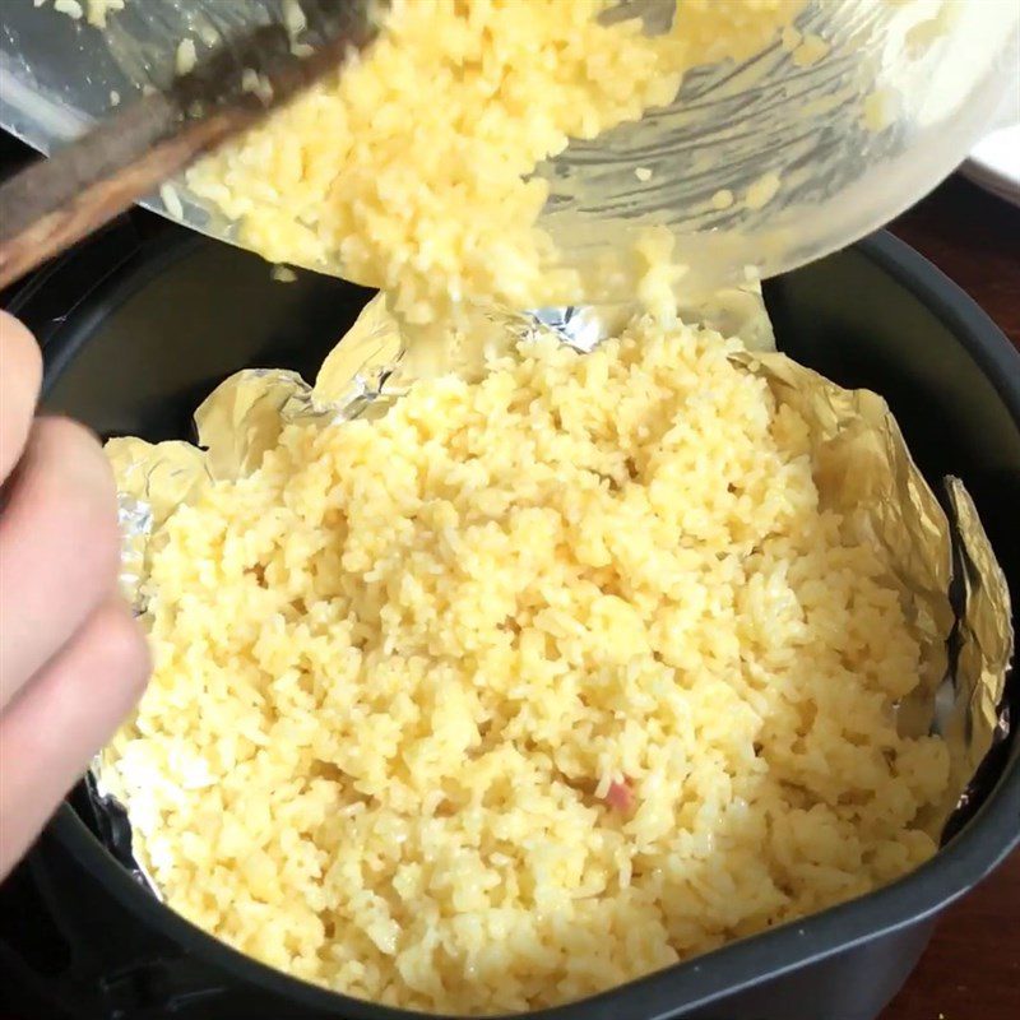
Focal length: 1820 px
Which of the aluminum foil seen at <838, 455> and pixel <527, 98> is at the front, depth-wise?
Pixel <527, 98> is nearer.
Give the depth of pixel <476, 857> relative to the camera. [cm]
That's 34.2cm.
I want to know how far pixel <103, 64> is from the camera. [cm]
33.3cm or so.
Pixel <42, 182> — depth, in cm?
It's about 28.8cm away.
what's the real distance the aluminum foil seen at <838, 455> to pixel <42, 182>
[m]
Straight line: 0.182m.
